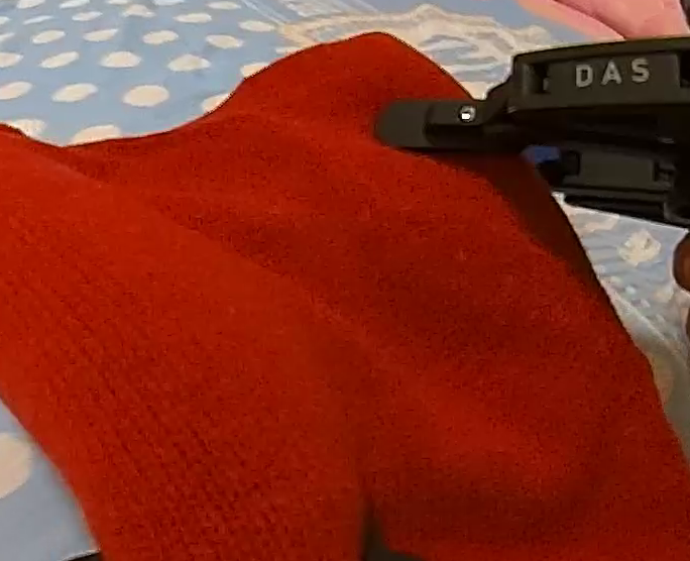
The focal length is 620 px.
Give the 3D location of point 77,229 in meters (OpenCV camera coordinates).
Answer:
(-0.054, -0.011, 0.117)

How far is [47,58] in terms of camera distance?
1.464 ft

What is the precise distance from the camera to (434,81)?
212 millimetres

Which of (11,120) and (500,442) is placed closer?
(500,442)

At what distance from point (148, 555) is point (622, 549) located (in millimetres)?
134

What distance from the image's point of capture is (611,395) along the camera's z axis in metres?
0.170

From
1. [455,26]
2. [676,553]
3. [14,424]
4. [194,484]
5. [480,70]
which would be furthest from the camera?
[455,26]

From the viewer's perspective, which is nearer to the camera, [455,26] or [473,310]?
[473,310]

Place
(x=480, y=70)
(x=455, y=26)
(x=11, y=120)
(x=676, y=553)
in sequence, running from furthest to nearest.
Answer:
(x=455, y=26)
(x=480, y=70)
(x=11, y=120)
(x=676, y=553)

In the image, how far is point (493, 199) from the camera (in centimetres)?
18.2

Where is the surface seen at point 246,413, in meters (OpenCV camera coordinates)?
(-0.016, 0.021, 0.098)

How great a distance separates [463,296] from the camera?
0.167 metres

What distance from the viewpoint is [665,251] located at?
0.338m

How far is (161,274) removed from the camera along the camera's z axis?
0.364ft

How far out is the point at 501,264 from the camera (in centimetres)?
17.1

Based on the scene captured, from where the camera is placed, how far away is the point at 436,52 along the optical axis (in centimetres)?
51.8

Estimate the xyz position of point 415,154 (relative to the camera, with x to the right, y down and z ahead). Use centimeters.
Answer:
(2.2, -3.8, 18.6)

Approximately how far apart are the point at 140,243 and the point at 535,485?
0.371 feet

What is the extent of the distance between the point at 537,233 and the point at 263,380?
11.1 cm

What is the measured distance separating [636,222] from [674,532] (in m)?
0.244

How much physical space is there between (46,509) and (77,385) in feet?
0.351

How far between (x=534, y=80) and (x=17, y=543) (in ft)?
0.659

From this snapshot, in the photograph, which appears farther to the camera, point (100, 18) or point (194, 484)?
point (100, 18)
